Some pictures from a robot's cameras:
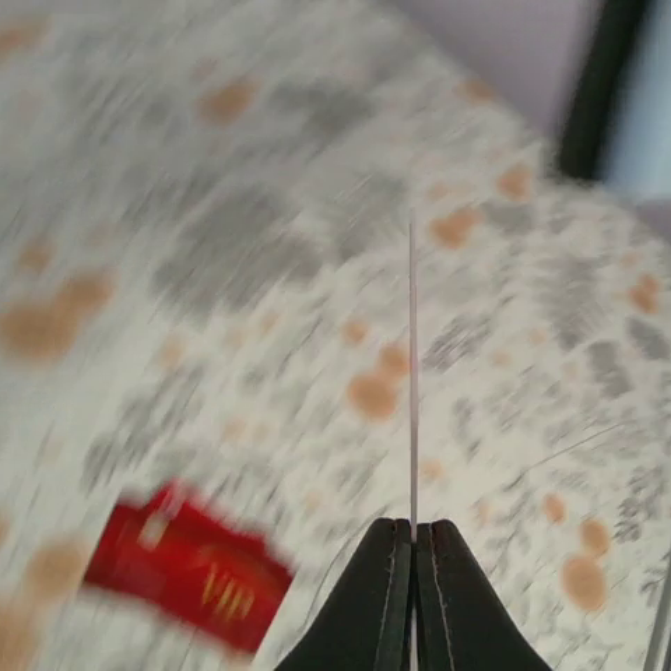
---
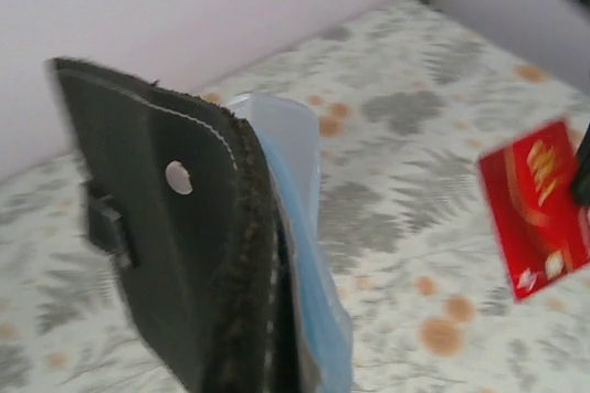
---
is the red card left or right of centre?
right

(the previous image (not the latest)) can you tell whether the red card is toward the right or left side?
left

